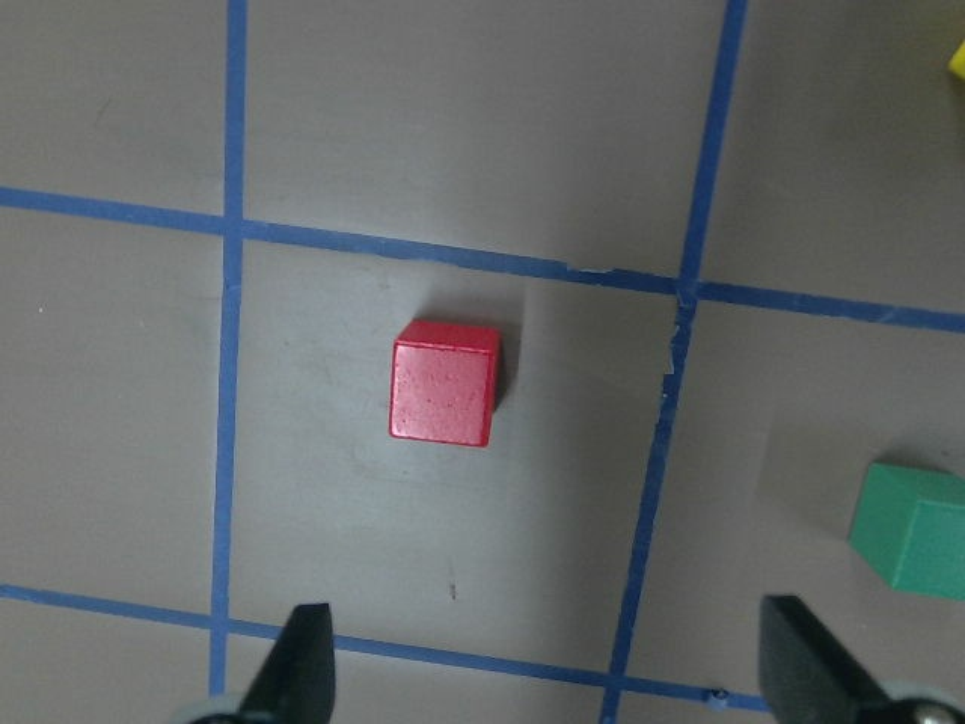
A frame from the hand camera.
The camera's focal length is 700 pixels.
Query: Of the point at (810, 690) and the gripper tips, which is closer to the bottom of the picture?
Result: the point at (810, 690)
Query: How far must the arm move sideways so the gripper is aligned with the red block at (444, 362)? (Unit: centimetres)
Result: 3.3 to the left
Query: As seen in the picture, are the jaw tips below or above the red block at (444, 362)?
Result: below
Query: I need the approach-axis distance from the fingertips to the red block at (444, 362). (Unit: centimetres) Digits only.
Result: 16.8
